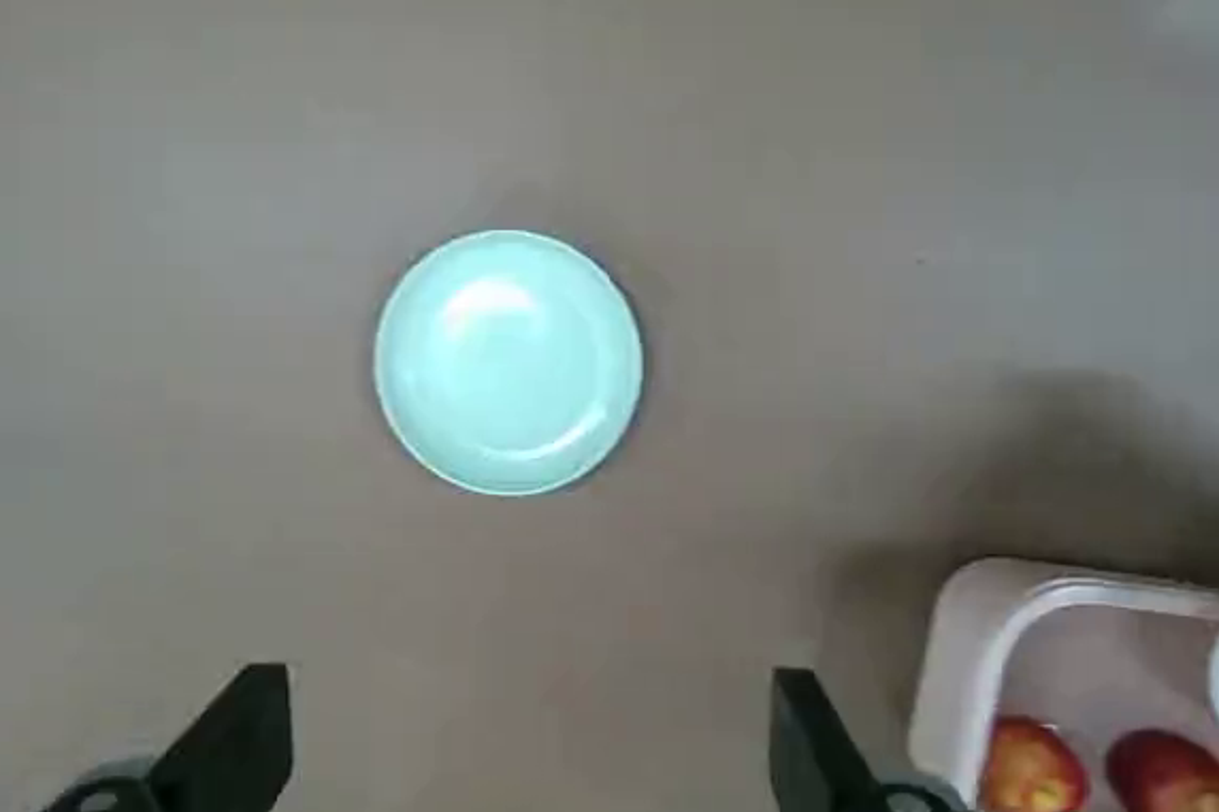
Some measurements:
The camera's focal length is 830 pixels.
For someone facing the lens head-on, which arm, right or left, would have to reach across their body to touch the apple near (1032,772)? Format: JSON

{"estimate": "right"}

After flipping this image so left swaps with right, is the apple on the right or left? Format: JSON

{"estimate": "left"}

